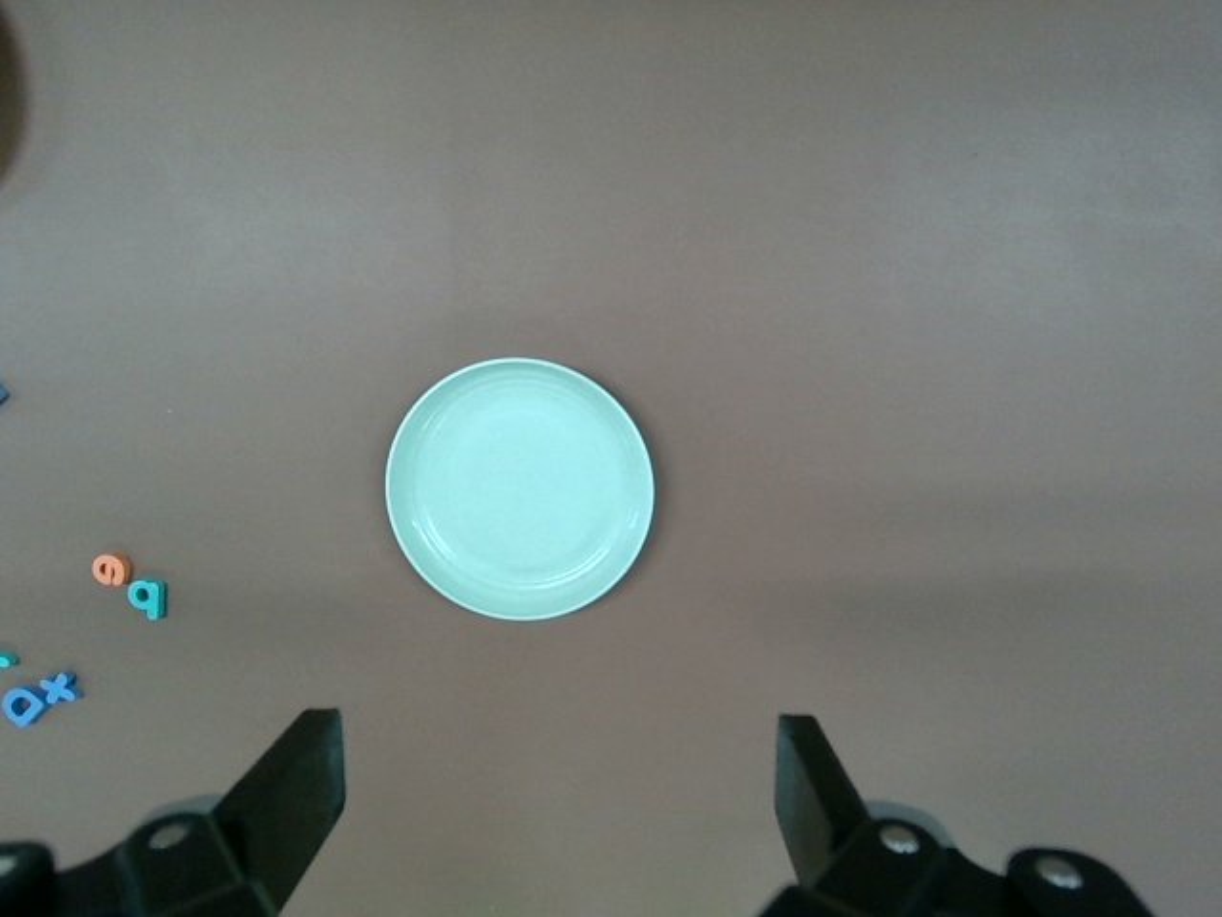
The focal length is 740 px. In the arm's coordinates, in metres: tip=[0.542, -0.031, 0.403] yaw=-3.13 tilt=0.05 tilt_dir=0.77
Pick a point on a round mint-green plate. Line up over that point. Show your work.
Round mint-green plate: pixel (520, 476)
Spot straight below the gripper: (615, 462)
Error right in the picture: about -0.072 m
Error up in the picture: about -0.011 m
Picture right, in the arm's axes = (cos(yaw), sin(yaw)) = (cos(-3.13), sin(-3.13)) = (-1.000, -0.012)
Picture up, in the arm's axes = (-sin(yaw), cos(yaw)) = (0.012, -1.000)
Move = error right * picture right + error up * picture up = -0.072 * (-1.000, -0.012) + (-0.011) * (0.012, -1.000) = (0.072, 0.012) m
New position = tip + move = (0.542, -0.031) + (0.072, 0.012) = (0.614, -0.019) m
Distance to move = sqrt(0.072^2 + 0.012^2) = 0.073 m
Already lined up (within 0.02 m)? 0.073 >= 0.02, so no
